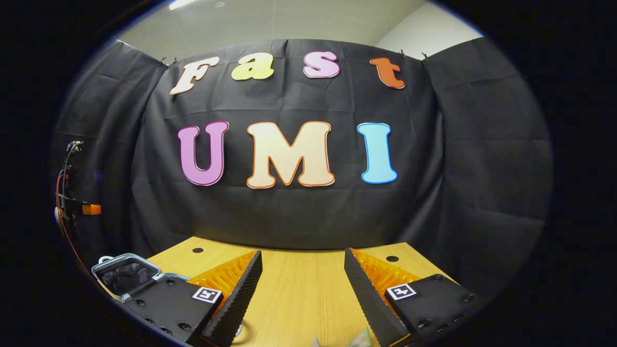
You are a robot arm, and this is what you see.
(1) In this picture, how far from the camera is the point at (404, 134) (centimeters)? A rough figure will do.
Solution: 72
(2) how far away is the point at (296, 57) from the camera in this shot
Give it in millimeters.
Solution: 721
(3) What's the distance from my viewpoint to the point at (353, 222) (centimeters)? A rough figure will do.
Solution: 70
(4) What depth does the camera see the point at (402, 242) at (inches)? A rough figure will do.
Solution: 29
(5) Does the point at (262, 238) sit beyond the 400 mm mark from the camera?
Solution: yes
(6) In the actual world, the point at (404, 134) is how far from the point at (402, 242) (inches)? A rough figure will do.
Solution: 25
